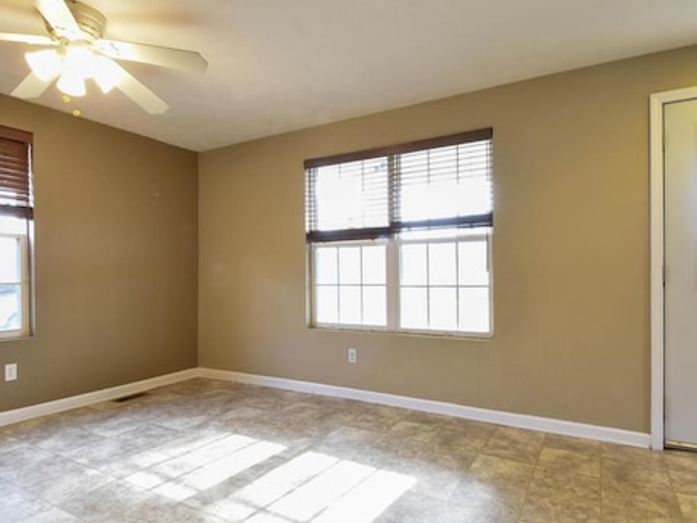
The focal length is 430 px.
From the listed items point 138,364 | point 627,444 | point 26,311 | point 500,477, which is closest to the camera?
point 500,477

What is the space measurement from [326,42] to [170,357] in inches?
138

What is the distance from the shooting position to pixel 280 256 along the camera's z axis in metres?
4.42

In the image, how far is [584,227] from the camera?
10.1 feet

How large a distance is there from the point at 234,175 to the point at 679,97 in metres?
3.84

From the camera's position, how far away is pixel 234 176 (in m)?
4.75

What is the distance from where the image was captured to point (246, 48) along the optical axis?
2.80m

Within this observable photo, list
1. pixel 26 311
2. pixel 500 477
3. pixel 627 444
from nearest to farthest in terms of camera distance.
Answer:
pixel 500 477 → pixel 627 444 → pixel 26 311

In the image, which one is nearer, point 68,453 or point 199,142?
point 68,453

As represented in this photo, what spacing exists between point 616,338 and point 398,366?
165cm

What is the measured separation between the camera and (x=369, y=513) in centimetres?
205

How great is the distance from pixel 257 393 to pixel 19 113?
3089 millimetres

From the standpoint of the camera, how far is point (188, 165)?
492 cm

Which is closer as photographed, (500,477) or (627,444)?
(500,477)

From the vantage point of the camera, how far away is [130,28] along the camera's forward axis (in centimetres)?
255

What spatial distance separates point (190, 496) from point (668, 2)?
11.9 feet

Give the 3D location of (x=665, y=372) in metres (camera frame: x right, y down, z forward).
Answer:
(2.06, 0.73, 2.82)

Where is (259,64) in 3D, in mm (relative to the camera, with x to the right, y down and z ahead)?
(-609, -1327, 3026)

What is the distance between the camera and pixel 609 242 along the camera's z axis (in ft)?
9.86

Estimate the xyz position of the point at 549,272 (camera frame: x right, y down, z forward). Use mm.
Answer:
(1463, 91, 3181)

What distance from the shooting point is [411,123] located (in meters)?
3.76

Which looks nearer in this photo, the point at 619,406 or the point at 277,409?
the point at 619,406

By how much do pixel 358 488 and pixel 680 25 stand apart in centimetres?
320
